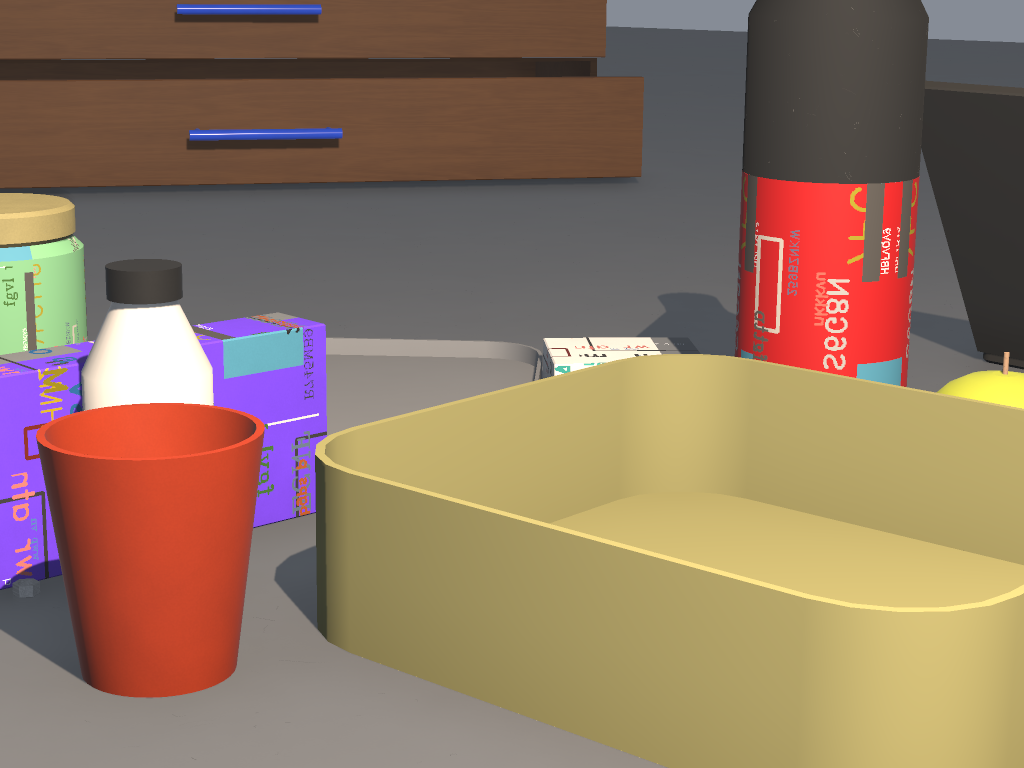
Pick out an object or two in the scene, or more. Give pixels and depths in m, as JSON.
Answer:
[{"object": "nut", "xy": [26, 588], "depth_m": 0.780}]

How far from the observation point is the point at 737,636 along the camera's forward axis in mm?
600

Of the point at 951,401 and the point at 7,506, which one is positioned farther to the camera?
the point at 951,401

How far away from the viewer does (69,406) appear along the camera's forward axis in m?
0.80

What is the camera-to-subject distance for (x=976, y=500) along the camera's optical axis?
83.7 cm

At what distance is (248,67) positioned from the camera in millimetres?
2482

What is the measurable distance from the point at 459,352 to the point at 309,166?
841mm

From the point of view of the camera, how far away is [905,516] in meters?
0.86

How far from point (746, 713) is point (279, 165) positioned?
148.1 centimetres

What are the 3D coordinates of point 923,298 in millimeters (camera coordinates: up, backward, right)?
(66, -1459, 318)

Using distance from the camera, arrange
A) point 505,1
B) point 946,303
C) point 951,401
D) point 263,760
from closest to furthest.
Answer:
point 263,760
point 951,401
point 946,303
point 505,1

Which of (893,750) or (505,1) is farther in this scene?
(505,1)

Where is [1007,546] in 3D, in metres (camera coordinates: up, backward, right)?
(-0.072, -0.831, 0.218)

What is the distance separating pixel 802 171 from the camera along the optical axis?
0.91m

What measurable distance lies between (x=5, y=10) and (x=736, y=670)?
1659 mm

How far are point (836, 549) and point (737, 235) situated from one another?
939mm

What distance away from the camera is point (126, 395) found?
2.411 ft

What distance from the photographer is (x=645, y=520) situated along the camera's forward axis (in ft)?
2.90
